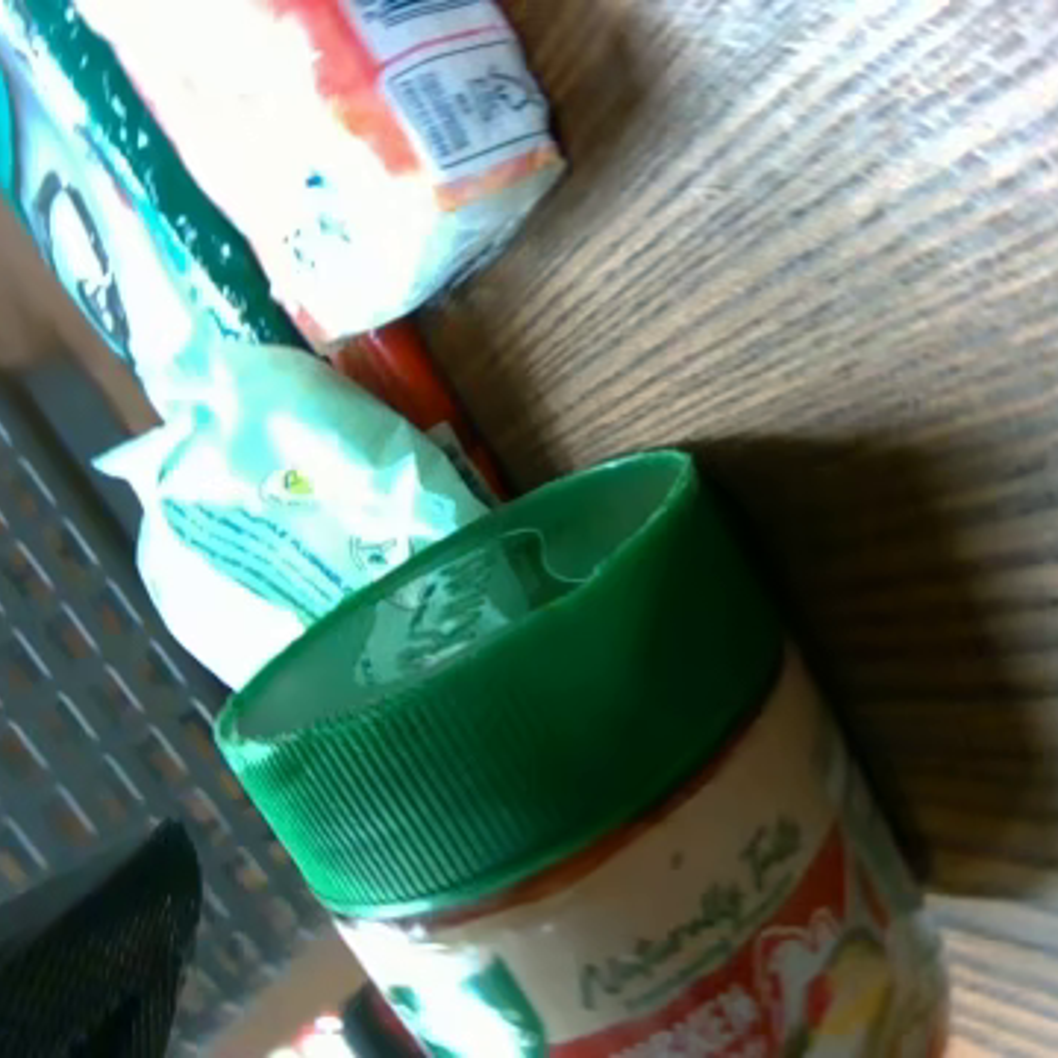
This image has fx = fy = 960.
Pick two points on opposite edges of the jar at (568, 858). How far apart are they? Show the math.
Actual size ≈ 5.9 cm
Edges: (365, 965), (831, 721)
Size in pixels = √((831 - 365)² + (965 - 721)²) = 526 px
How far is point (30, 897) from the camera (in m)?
0.07
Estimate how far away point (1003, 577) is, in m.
0.10
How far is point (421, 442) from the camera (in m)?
0.14
